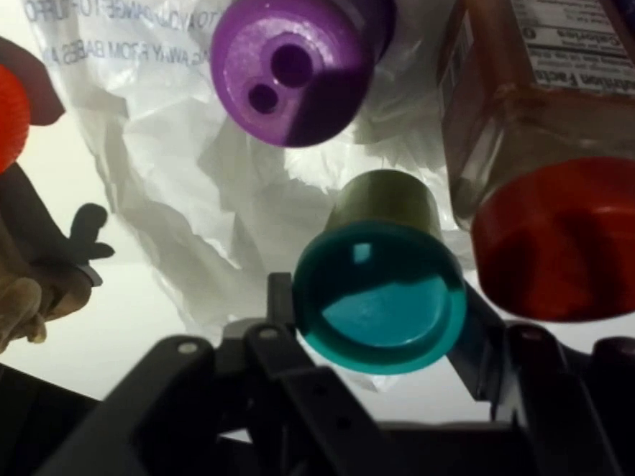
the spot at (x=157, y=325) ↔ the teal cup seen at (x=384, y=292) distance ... 0.289 metres
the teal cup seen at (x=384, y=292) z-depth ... 0.152 metres
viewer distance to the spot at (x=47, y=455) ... 2.050 metres
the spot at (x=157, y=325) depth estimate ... 0.398 metres
